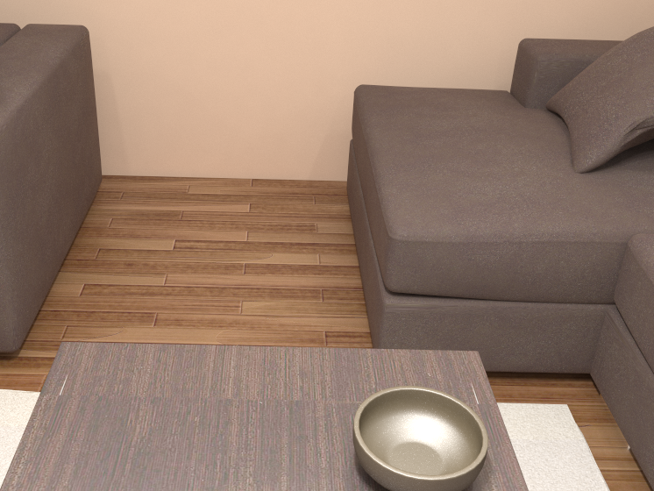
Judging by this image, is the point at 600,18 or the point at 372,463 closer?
the point at 372,463

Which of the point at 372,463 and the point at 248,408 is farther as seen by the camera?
the point at 248,408

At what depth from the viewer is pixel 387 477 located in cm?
122

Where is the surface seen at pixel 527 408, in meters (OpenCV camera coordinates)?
(0.58, 0.48, 2.33)

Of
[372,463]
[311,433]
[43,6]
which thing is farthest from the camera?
[43,6]

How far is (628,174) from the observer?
242 centimetres

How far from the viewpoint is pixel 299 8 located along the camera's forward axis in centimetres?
326

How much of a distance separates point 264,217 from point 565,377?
1.41m

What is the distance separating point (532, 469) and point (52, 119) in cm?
184

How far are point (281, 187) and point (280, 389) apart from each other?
217cm

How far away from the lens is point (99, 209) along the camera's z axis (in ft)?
10.8

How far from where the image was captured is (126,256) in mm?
2962

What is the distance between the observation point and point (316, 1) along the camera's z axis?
3.25 metres

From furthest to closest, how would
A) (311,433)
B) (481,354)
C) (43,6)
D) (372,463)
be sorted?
1. (43,6)
2. (481,354)
3. (311,433)
4. (372,463)

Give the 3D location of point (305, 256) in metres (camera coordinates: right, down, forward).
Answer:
(-0.08, 0.04, 3.04)

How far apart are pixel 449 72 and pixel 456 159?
1096mm

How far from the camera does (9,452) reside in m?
2.03

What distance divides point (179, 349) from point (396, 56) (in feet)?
7.15

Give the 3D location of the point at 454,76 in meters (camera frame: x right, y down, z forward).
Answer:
(0.56, -0.75, 3.45)

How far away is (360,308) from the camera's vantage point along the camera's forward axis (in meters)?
2.75

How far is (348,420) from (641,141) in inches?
60.4

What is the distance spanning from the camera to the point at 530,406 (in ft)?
7.66

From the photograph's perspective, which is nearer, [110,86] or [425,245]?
[425,245]
